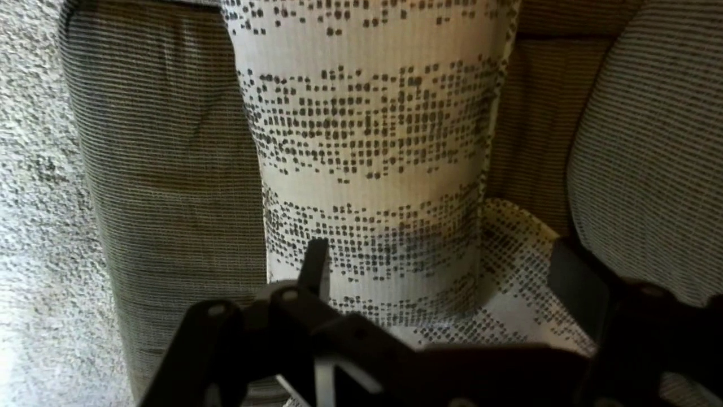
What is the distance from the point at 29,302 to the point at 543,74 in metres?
1.23

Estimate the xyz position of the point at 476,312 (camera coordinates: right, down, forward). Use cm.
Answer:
(14.8, 14.1, 54.4)

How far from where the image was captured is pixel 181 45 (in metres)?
0.41

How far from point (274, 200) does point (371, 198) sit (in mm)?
105

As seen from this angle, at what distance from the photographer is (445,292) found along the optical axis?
1.561 ft

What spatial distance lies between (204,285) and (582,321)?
48.4 cm

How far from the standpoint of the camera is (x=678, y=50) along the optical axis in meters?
0.35

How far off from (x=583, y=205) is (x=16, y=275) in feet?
3.96

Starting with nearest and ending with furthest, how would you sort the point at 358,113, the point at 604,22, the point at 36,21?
the point at 358,113, the point at 604,22, the point at 36,21

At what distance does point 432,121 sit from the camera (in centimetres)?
35.7

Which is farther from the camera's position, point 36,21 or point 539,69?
point 36,21

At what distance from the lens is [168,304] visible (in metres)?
0.54

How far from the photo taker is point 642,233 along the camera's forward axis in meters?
0.42

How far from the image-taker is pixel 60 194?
92.0 cm

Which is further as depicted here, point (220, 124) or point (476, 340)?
point (476, 340)

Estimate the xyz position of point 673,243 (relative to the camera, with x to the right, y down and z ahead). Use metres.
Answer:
(0.291, 0.035, 0.389)

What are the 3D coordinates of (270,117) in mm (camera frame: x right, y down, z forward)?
(-82, -78, 365)

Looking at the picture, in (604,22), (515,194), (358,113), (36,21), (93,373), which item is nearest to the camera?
(358,113)

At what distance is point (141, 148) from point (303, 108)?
0.21 m

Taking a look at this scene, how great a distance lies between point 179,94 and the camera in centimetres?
42.3

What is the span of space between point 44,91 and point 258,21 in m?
0.76

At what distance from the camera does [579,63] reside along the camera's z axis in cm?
45.1

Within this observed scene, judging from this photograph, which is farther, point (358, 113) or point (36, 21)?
point (36, 21)
